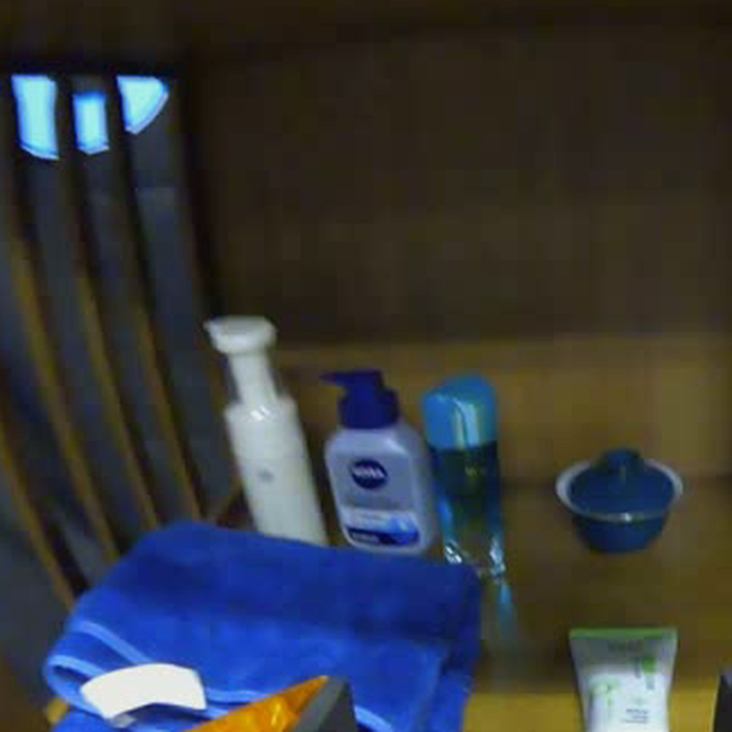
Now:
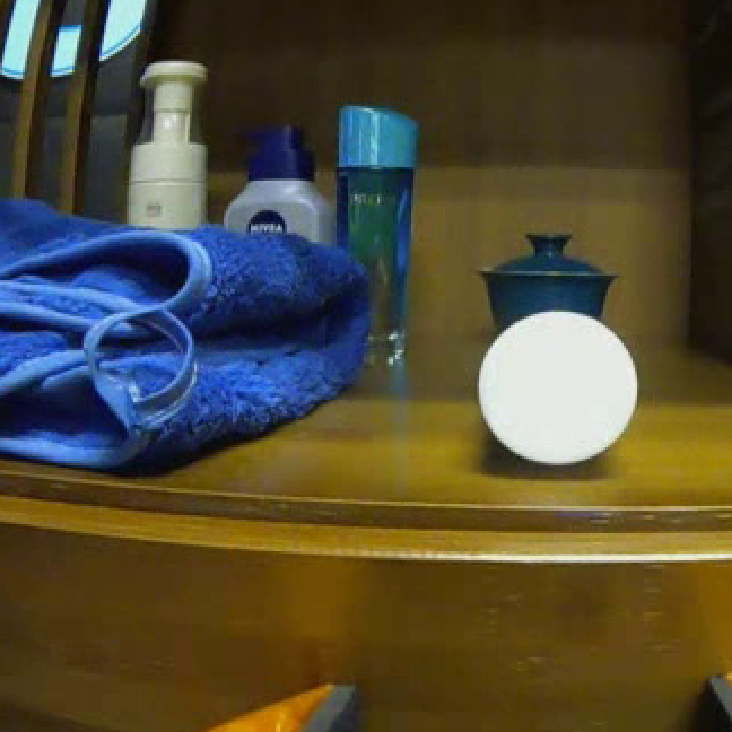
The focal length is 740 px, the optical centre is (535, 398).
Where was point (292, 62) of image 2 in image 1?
[338, 234]
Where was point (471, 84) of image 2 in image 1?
[533, 254]
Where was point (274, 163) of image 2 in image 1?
[363, 410]
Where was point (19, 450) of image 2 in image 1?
out of view
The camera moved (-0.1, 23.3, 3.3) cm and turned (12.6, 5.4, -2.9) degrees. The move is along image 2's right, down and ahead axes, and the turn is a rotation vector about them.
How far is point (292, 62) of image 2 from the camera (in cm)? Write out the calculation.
Same point in image 1: (338, 234)
Lens distortion: too large to triangulate
Depth by eye ≈ 43.6 cm
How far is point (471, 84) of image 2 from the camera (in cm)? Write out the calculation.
Same point in image 1: (533, 254)
Lens distortion: too large to triangulate
Depth by eye ≈ 44.5 cm
